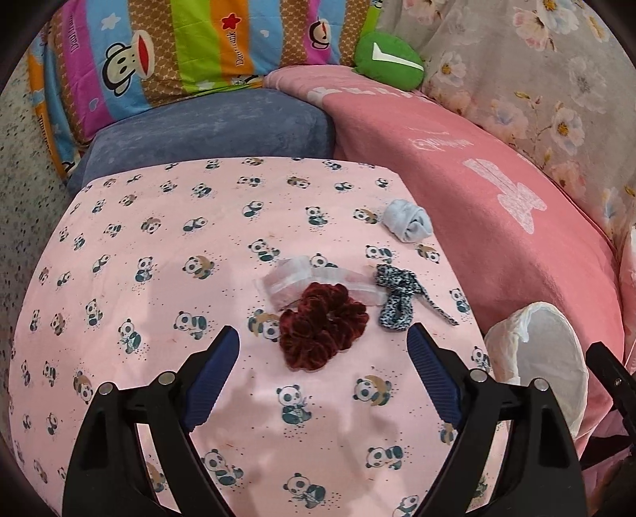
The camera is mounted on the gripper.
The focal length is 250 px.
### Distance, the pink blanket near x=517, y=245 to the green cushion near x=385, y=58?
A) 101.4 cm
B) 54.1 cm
A)

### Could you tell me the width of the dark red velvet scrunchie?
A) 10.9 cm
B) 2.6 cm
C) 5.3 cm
C)

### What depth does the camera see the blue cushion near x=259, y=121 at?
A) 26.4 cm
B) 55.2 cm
B)

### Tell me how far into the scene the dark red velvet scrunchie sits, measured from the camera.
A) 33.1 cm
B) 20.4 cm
B)

